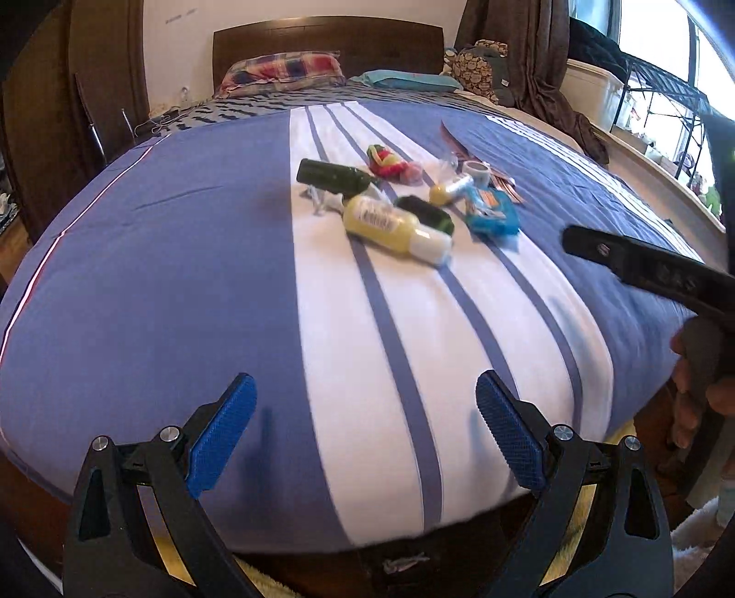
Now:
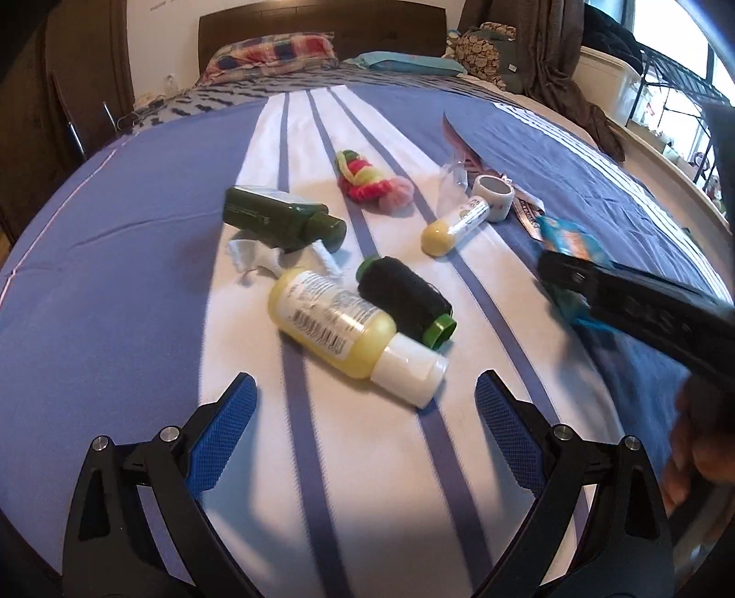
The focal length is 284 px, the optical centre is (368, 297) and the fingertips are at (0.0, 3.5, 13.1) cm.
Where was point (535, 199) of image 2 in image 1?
[508, 177]
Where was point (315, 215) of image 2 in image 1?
[364, 176]
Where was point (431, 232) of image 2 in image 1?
[434, 190]
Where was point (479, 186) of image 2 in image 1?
[466, 167]
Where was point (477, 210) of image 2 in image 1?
[465, 180]
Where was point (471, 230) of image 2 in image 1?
[461, 191]
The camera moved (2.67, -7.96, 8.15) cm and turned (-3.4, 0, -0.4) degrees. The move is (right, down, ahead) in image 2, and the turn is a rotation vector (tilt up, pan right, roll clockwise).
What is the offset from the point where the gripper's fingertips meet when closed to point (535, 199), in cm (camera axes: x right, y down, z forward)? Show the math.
In image 1: (508, 177)
Lens distortion: too large to triangulate
Depth by eye ~ 20.2 cm
Right of the camera ~ 14.3 cm
Down from the camera ~ -8.3 cm
From the fingertips = (right, down, depth) - fingertips = (14.3, -8.3, 20.2) - (0.0, 3.5, 13.1) = (14.3, -11.8, 7.1) cm
Between the fingers? no
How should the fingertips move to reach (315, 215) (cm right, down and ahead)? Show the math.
In image 1: (364, 176)
Lens distortion: too large to triangulate
Depth by eye ~ 15.4 cm
Right of the camera ~ -3.0 cm
Down from the camera ~ -4.6 cm
From the fingertips = (right, down, depth) - fingertips = (-3.0, -4.6, 15.4) - (0.0, 3.5, 13.1) = (-3.0, -8.1, 2.3) cm
Between the fingers? no
